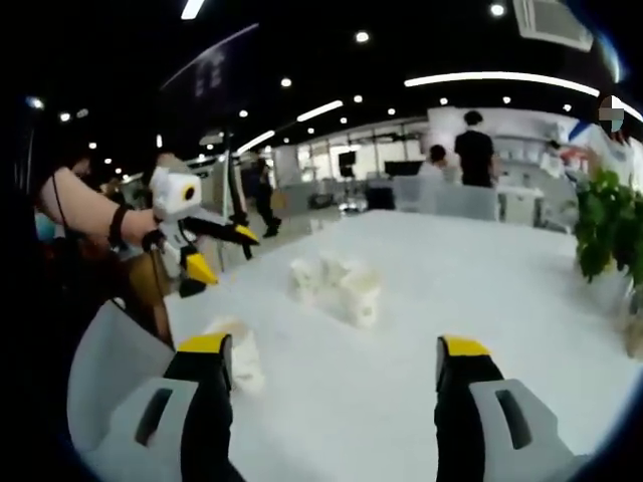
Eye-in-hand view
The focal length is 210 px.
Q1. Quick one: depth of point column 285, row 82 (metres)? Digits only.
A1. 2.85

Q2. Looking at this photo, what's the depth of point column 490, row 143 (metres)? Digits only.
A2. 1.63

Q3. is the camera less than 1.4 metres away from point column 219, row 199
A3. Yes.

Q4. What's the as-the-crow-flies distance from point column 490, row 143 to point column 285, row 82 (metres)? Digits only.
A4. 3.27

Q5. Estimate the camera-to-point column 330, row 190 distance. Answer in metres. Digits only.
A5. 6.00

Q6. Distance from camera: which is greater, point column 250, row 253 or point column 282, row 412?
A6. point column 250, row 253

